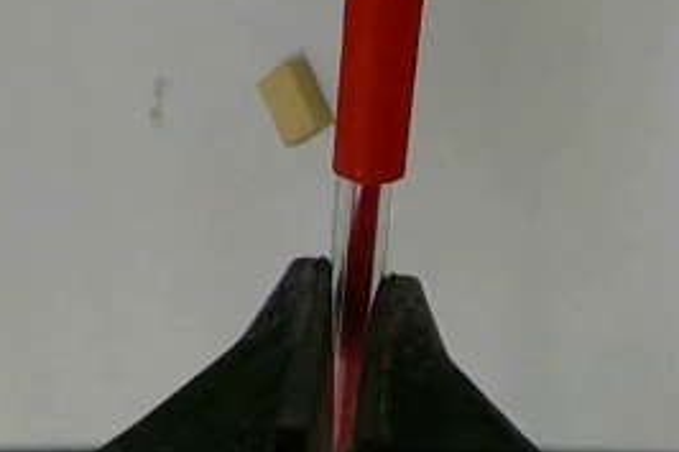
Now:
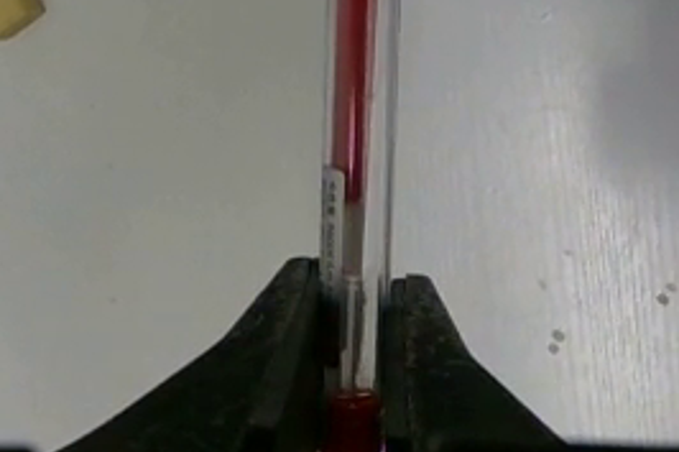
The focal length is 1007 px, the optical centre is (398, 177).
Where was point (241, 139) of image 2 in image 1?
[502, 251]
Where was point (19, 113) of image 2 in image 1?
[310, 210]
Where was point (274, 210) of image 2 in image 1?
[531, 320]
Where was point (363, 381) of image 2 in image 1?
on the gripper
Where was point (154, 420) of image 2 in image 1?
on the gripper
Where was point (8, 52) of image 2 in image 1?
[300, 155]
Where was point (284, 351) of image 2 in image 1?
on the gripper
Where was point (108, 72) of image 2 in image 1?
hidden
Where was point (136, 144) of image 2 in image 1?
[409, 246]
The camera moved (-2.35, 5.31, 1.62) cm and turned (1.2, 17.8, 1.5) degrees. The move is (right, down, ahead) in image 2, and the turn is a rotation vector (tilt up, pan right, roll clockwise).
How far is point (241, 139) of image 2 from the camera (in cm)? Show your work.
Match in image 1: (502, 251)
Lens distortion: small
With the camera's turn undone = (502, 251) rotated by (-1.2, -17.8, -1.5) degrees = (188, 275)
Parallax in y = 275 - 139 = 136 px
Pixels from centre = 275 - 177 = 98 px
Depth = (focal length · move down - pixels from centre · move ahead) / parallax = (1007 · 5.31 - 98 · 1.62) / 136 = (5347.17 - 158.76) / 136 = 5188.41 / 136 = 38.2 cm
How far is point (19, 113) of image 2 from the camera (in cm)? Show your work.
Match in image 1: (310, 210)
Lens distortion: small
With the camera's turn undone = (310, 210) rotated by (-1.2, -17.8, -1.5) degrees = (-24, 242)
Parallax in y = 242 - 113 = 129 px
Pixels from centre = 242 - 177 = 65 px
Depth = (focal length · move down - pixels from centre · move ahead) / parallax = (1007 · 5.31 - 65 · 1.62) / 129 = (5347.17 - 105.3) / 129 = 5241.87 / 129 = 40.6 cm
